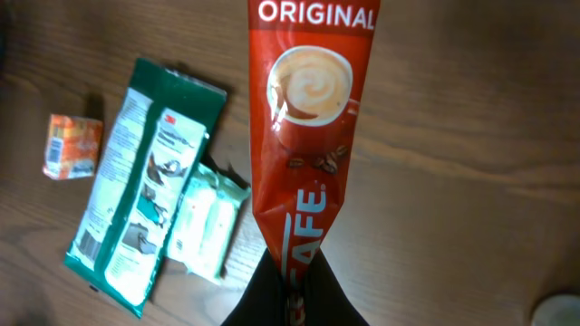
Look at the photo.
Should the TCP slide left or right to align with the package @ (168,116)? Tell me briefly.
Left, as far as I can tell.
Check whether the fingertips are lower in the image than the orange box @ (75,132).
Yes.
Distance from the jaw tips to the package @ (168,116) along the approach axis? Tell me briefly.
Approximately 25.5 cm.
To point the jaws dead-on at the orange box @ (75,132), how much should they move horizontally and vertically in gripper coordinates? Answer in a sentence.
Move 25.2 cm to the left and 4.1 cm down.
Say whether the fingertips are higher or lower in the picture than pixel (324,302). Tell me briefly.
The fingertips are higher in the picture.
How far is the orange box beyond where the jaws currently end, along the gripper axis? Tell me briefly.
Roughly 25.4 cm.
